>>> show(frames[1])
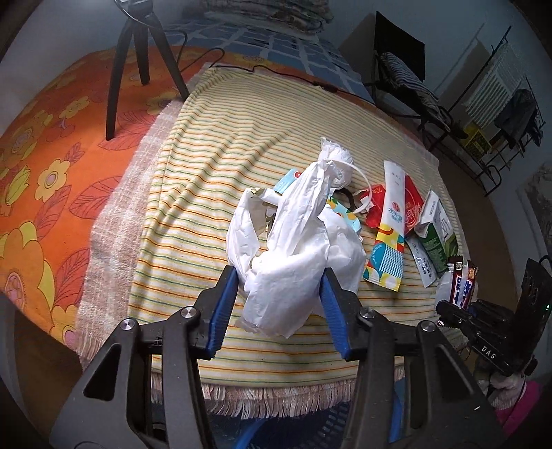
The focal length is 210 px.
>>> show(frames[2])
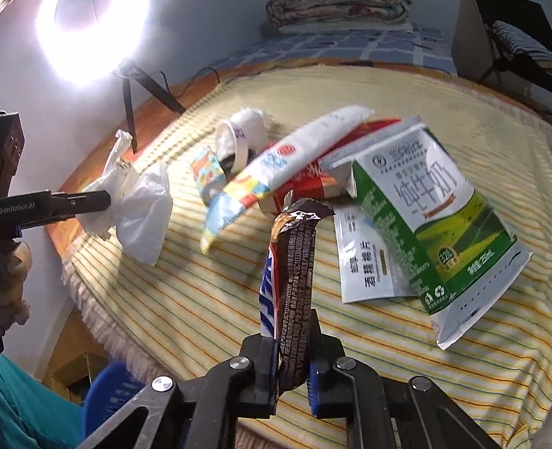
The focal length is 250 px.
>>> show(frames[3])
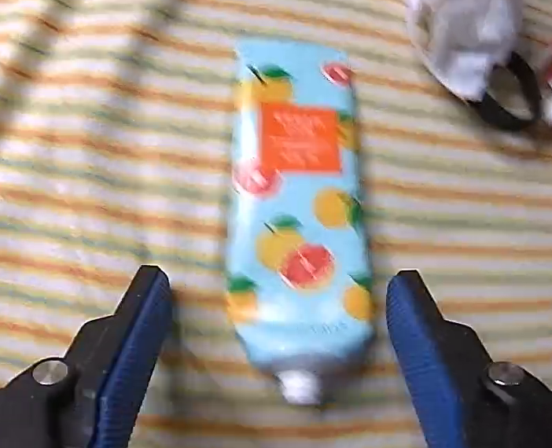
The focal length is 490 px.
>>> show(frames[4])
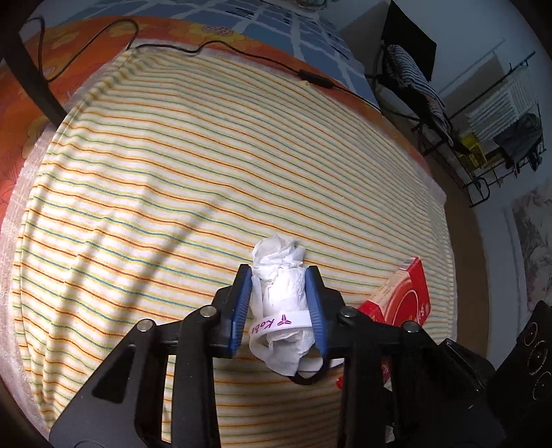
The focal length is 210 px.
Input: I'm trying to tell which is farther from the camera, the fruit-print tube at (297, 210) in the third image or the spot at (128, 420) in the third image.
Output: fruit-print tube at (297, 210) in the third image
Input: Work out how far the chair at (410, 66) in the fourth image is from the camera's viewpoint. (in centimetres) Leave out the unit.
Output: 71.5
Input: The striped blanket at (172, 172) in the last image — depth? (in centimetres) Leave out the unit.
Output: 12.8
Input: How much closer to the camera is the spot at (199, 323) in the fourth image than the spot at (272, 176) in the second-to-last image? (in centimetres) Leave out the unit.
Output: 6.4
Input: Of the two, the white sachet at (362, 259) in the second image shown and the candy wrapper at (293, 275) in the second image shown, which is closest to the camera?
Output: candy wrapper
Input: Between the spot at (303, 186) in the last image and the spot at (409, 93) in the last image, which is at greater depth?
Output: spot at (409, 93) in the last image
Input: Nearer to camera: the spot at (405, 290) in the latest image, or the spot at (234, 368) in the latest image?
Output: spot at (234, 368) in the latest image
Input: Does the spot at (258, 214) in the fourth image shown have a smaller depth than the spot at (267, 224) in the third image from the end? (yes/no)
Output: yes
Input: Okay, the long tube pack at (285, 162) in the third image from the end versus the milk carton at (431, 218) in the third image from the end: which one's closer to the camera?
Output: milk carton
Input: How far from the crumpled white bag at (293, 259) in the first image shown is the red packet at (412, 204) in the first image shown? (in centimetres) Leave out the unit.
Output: 26.7
